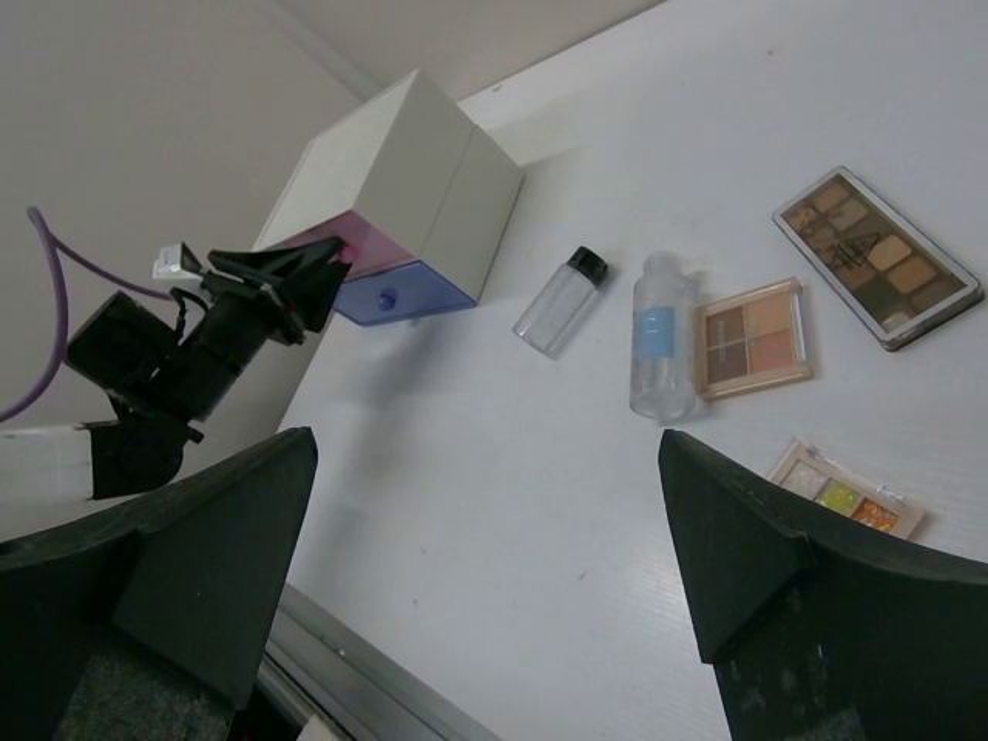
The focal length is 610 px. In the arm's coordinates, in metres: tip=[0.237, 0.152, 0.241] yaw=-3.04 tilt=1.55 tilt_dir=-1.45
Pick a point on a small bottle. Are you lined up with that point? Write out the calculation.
Small bottle: at (664, 394)
Going straight down, the gripper lands at: (824, 635)
Offset right in the picture ≈ -0.044 m
Offset up in the picture ≈ 0.144 m
Picture right, in the arm's axes = (cos(yaw), sin(yaw)) = (cos(-3.04), sin(-3.04)) = (-0.995, -0.101)
Picture up, in the arm's axes = (-sin(yaw), cos(yaw)) = (0.101, -0.995)
Move = offset right · picture right + offset up · picture up = -0.044 · (-0.995, -0.101) + 0.144 · (0.101, -0.995) = (0.058, -0.139) m
New position = tip + move = (0.237, 0.152) + (0.058, -0.139) = (0.295, 0.013) m
Length of the move = √(0.058² + (-0.139)²) = 0.151 m
Lined up (within 0.02 m)? 0.151 ≥ 0.02, so no
